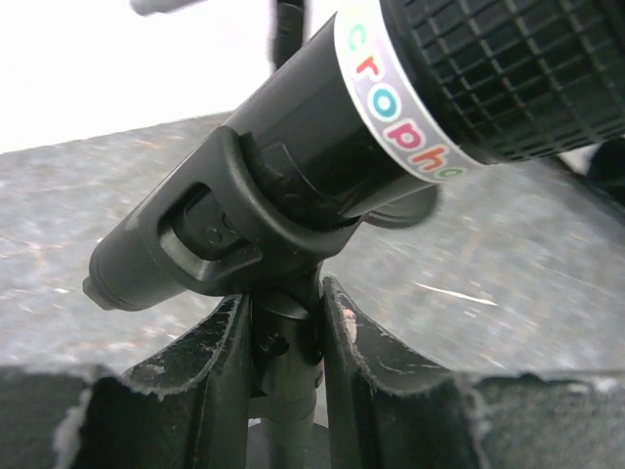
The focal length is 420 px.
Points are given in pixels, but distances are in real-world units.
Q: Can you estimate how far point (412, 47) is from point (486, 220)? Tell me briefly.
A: The estimated distance from point (412, 47) to point (486, 220) is 41.5 centimeters.
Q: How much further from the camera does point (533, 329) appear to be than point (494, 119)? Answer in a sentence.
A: The distance from the camera to point (533, 329) minus the distance to point (494, 119) comes out to 30.1 centimeters.
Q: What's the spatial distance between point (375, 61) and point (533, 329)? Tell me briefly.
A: The distance of point (375, 61) from point (533, 329) is about 36.3 centimeters.
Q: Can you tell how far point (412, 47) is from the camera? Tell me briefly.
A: Point (412, 47) appears at a camera distance of 6.1 centimeters.
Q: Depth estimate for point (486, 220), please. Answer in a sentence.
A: The estimated depth of point (486, 220) from the camera is 44.2 centimeters.
